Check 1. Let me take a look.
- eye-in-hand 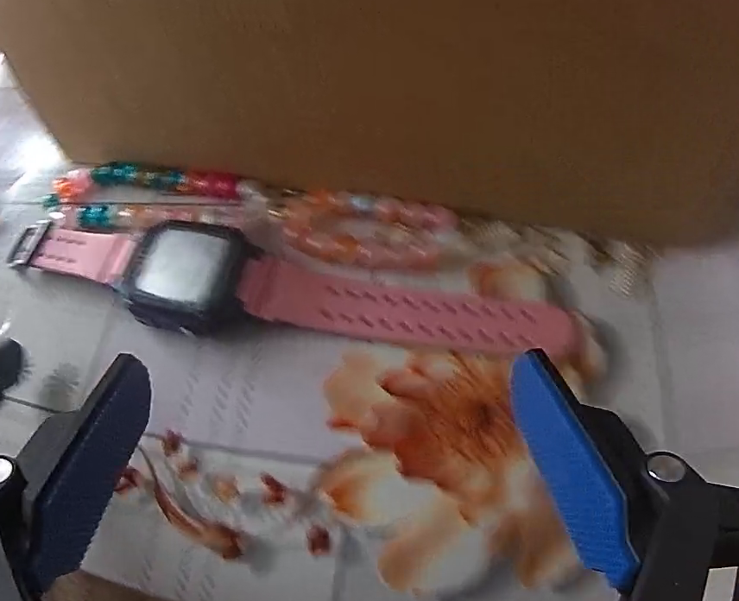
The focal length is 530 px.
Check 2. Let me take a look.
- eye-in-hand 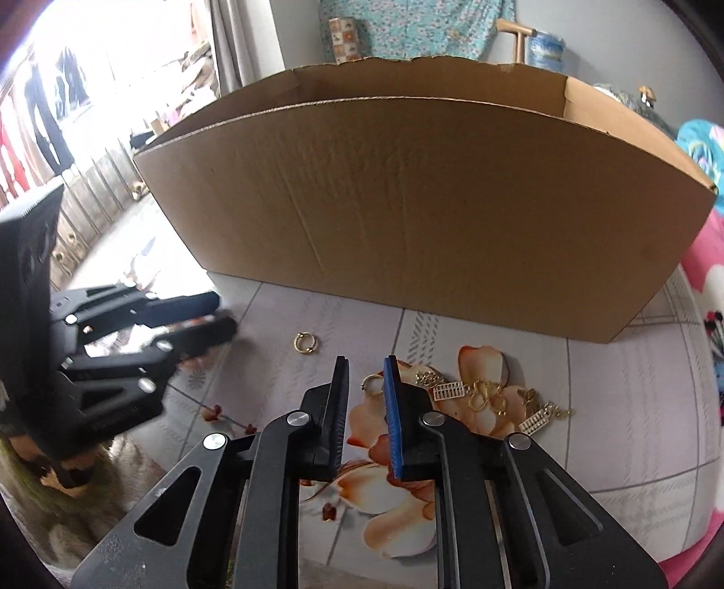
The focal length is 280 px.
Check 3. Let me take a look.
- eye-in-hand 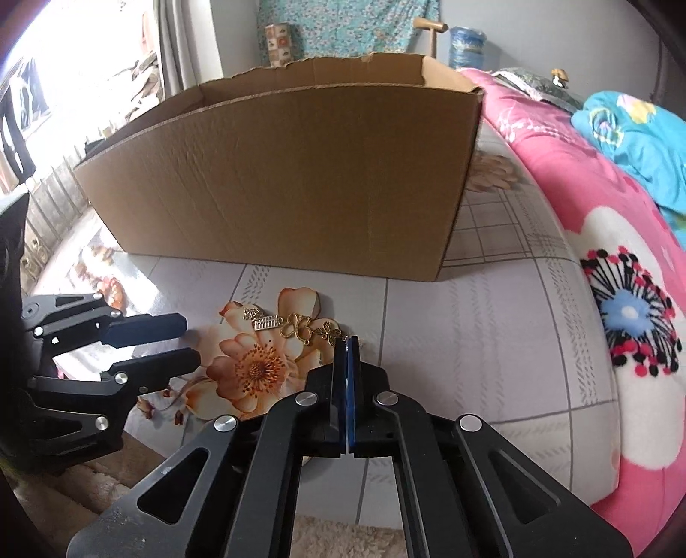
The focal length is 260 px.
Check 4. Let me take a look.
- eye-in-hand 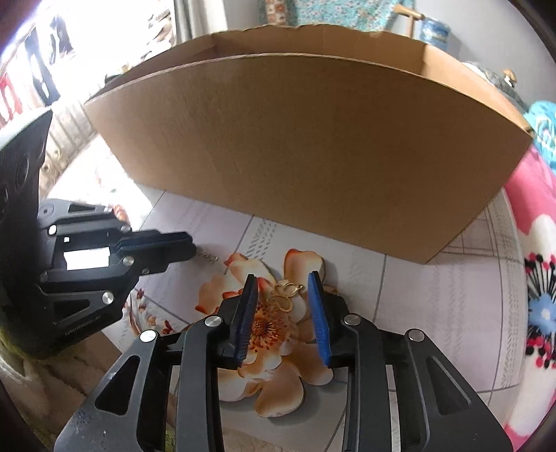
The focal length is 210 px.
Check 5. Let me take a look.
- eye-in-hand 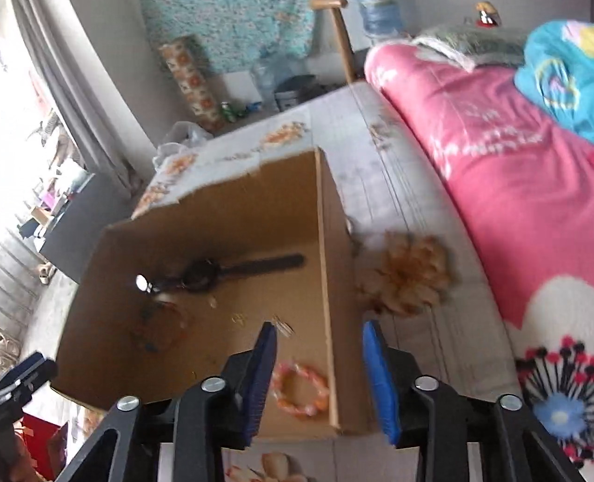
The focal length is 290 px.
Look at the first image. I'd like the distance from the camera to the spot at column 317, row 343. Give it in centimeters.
16.0 cm
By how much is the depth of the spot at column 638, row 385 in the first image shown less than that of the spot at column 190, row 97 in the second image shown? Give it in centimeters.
101.1 cm
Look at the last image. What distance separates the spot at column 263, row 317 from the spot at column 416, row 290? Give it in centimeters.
14.5 cm
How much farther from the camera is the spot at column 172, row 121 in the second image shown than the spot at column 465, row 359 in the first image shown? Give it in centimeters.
99.3 cm
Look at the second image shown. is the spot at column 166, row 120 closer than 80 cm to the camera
no
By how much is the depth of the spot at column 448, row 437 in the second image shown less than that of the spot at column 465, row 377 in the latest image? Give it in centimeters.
8.2 cm
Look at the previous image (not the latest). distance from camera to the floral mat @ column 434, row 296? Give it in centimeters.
10.2 cm
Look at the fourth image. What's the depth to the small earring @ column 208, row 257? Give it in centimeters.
13.4 cm
